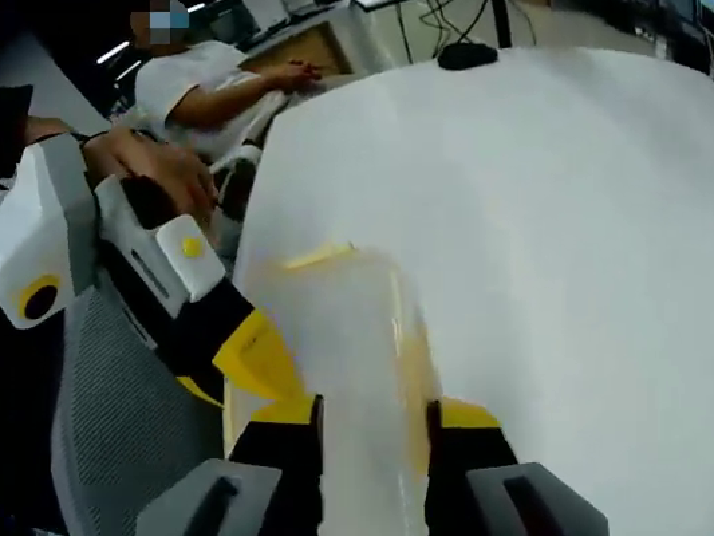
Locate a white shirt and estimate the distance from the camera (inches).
(x=202, y=83), 23.0 in
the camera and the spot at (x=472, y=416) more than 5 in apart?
nope
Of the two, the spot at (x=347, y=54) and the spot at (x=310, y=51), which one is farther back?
the spot at (x=347, y=54)
